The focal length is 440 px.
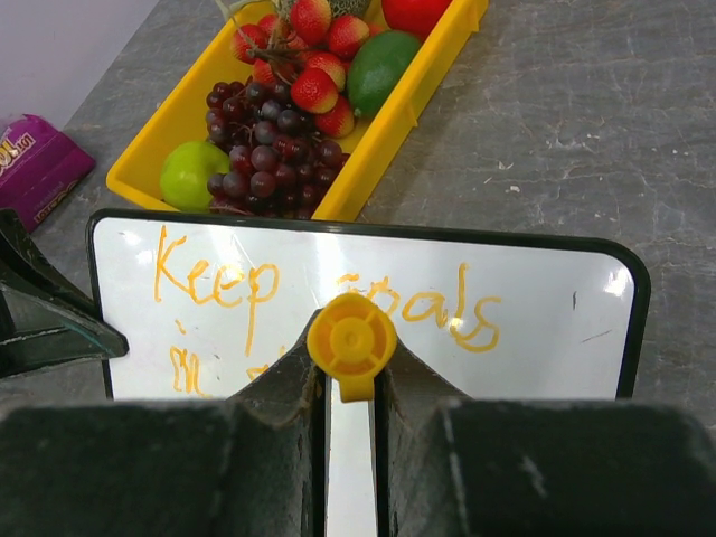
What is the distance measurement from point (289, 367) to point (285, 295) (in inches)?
5.16

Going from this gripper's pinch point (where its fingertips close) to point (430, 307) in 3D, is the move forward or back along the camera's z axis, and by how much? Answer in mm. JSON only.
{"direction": "forward", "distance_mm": 52}

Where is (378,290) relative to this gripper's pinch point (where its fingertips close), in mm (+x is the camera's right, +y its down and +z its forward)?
(13, -8, 59)

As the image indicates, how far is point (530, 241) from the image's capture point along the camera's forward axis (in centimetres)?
18.2

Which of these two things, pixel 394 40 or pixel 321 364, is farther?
pixel 394 40

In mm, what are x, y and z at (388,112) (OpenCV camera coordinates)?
(26, -123, 344)

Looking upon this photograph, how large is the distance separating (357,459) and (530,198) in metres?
0.24

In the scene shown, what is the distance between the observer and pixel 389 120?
346mm

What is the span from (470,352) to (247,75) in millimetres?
424

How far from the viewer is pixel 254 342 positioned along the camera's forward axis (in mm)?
240

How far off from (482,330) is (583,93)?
286 mm

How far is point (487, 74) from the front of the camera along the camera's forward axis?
1.349ft

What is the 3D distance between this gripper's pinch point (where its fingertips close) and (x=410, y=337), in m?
0.07

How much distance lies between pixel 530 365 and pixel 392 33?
0.32 metres

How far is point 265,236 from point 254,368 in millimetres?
75

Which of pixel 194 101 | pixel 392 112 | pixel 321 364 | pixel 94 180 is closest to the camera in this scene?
pixel 321 364

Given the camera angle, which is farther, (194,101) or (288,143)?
(194,101)

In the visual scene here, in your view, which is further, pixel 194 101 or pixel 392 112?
pixel 194 101

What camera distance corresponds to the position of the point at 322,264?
0.22 m

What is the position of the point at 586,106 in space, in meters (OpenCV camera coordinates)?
(0.194, -0.137, 0.365)

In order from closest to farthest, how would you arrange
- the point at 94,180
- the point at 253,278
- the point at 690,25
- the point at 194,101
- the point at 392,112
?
1. the point at 253,278
2. the point at 392,112
3. the point at 690,25
4. the point at 194,101
5. the point at 94,180

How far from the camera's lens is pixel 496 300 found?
191 mm

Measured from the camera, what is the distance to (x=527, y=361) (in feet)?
0.63

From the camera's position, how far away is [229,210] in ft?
1.18

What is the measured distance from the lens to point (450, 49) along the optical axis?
0.41 metres

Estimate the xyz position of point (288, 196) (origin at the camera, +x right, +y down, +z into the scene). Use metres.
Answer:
(-0.058, -0.062, 0.373)

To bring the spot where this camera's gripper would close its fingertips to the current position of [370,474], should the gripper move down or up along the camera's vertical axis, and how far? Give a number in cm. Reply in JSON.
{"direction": "down", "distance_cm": 9.0}
